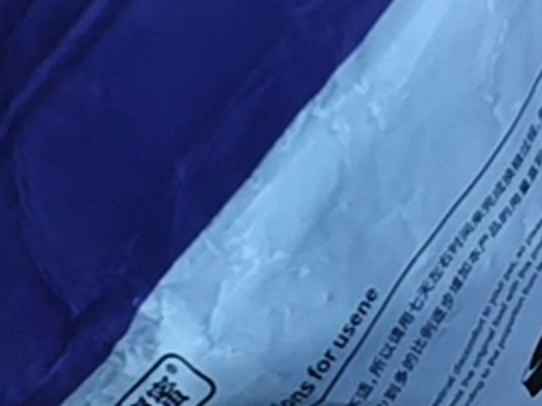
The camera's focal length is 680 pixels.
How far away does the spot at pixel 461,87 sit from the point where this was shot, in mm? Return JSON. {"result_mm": 89}
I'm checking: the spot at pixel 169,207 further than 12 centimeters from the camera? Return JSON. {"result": false}
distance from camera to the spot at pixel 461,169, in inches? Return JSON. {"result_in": 3.7}
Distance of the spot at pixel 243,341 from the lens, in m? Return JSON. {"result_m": 0.085}
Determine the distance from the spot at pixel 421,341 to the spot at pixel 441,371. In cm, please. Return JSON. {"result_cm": 0.8}
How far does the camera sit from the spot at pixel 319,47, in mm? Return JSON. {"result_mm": 80}
